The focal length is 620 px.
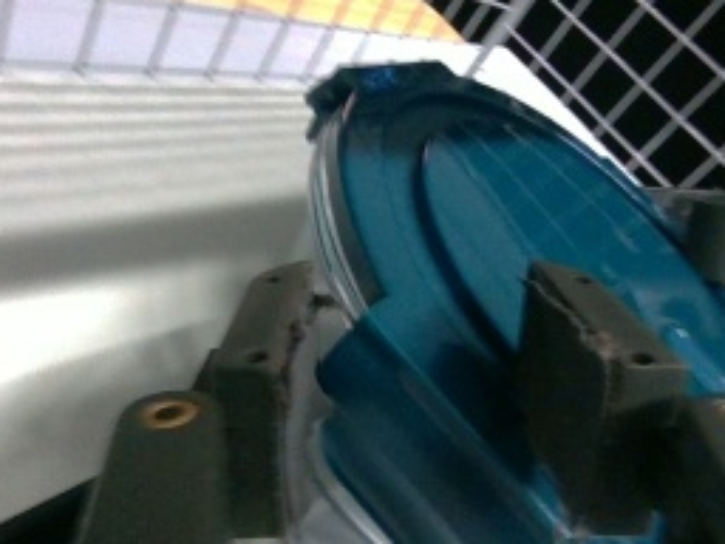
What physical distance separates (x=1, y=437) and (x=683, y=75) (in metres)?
0.661

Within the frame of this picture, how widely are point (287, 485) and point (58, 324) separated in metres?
0.088

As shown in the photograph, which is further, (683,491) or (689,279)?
(689,279)

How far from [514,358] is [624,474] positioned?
29 mm

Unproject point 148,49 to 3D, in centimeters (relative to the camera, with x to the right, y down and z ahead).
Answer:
(-7.9, -8.2, 23.0)

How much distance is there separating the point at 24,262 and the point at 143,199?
1.62 inches

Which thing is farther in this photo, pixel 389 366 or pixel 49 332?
pixel 49 332

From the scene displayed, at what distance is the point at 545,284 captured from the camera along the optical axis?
0.317 ft

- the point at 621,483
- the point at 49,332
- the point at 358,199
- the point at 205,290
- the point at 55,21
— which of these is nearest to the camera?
the point at 621,483

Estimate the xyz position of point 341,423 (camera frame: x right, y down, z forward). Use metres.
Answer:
(-0.003, 0.024, 0.098)

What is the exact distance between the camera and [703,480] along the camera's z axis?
2.46 inches

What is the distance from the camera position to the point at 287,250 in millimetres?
197

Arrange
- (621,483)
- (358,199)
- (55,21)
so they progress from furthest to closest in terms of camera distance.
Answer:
(55,21)
(358,199)
(621,483)

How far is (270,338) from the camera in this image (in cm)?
8.2

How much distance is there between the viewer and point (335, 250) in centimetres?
9.9

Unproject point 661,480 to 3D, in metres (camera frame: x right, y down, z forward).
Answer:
(0.036, 0.025, 0.074)

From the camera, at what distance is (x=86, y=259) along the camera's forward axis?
15.5 centimetres

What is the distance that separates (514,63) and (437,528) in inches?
18.85

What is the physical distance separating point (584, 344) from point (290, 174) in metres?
0.162

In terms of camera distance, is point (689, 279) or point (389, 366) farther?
point (689, 279)

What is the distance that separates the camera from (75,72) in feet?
0.654

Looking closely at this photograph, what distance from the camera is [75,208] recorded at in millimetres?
163

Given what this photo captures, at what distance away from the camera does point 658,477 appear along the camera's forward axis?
0.075 metres
